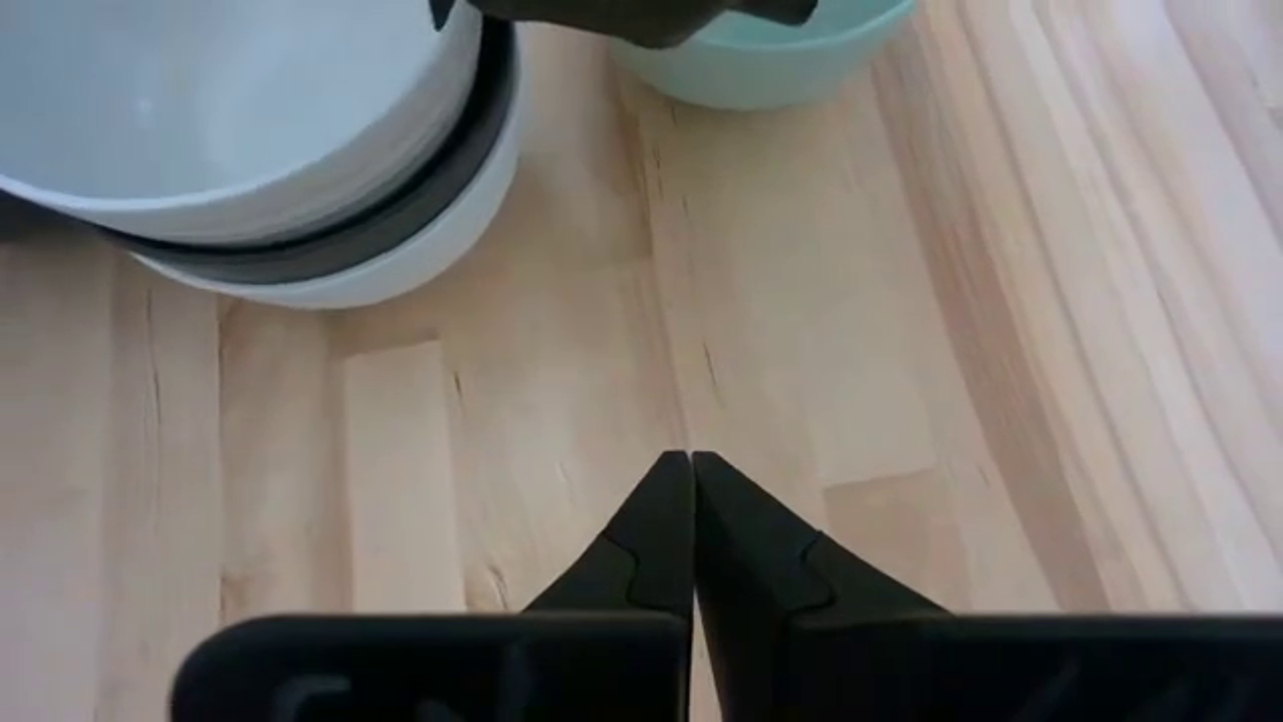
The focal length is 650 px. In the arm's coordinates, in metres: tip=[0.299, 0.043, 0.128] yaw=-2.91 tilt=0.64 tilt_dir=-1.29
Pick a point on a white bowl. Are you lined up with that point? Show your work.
White bowl: at (211, 119)
Going straight down, the gripper lands at: (678, 519)
Gap right in the picture ~ -0.160 m
Gap up in the picture ~ 0.131 m
Picture right, in the arm's axes = (cos(yaw), sin(yaw)) = (cos(-2.91), sin(-2.91)) = (-0.973, -0.230)
Picture up, in the arm's axes = (-sin(yaw), cos(yaw)) = (0.230, -0.973)
Move = gap right * picture right + gap up * picture up = -0.160 * (-0.973, -0.230) + 0.131 * (0.230, -0.973) = (0.186, -0.091) m
New position = tip + move = (0.299, 0.043) + (0.186, -0.091) = (0.485, -0.048) m
Length of the move = sqrt(0.186**2 + (-0.091)**2) = 0.207 m
Lined up (within 0.02 m)? 0.207 >= 0.02, so no
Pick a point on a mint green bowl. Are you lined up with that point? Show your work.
Mint green bowl: at (750, 67)
Going straight down, the gripper lands at: (678, 519)
Gap right in the picture ~ 0.026 m
Gap up in the picture ~ 0.149 m
Picture right, in the arm's axes = (cos(yaw), sin(yaw)) = (cos(-2.91), sin(-2.91)) = (-0.973, -0.230)
Picture up, in the arm's axes = (-sin(yaw), cos(yaw)) = (0.230, -0.973)
Move = gap right * picture right + gap up * picture up = 0.026 * (-0.973, -0.230) + 0.149 * (0.230, -0.973) = (0.009, -0.151) m
New position = tip + move = (0.299, 0.043) + (0.009, -0.151) = (0.308, -0.108) m
Length of the move = sqrt(0.009**2 + (-0.151)**2) = 0.151 m
Lined up (within 0.02 m)? 0.151 >= 0.02, so no
